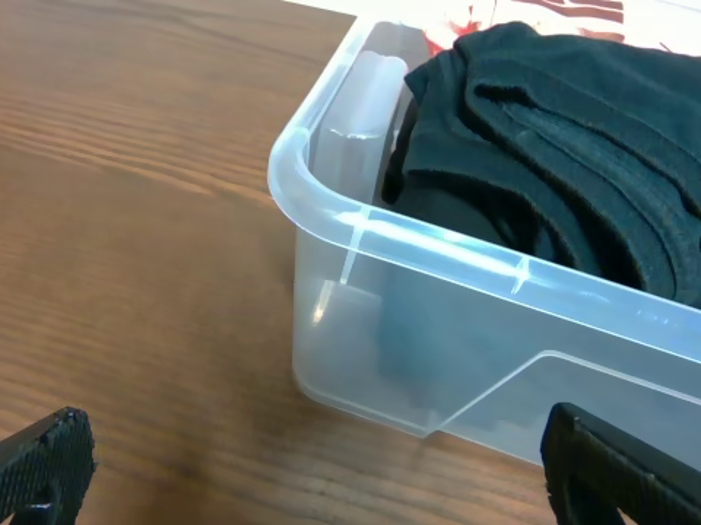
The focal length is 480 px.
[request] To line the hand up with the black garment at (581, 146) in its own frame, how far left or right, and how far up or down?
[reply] 9.7 centimetres to the right; 3.7 centimetres up
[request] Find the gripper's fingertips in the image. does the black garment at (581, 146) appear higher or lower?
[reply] higher
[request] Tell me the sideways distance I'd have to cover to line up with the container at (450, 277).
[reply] 3.8 centimetres to the right
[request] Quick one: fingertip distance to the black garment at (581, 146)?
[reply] 14.0 centimetres
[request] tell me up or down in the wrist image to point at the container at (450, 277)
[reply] up
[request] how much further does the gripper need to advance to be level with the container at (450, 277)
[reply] 3.6 centimetres
